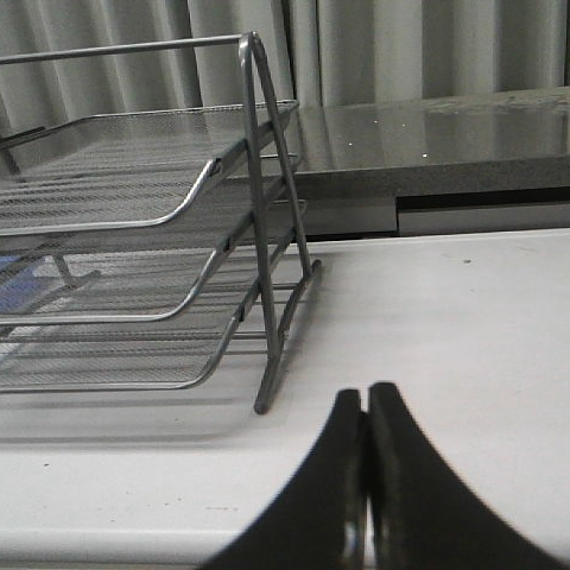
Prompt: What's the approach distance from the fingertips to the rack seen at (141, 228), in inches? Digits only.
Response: 10.3

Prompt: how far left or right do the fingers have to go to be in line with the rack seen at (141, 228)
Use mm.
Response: left: 145

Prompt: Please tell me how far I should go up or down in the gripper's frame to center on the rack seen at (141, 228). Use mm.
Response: down: 35

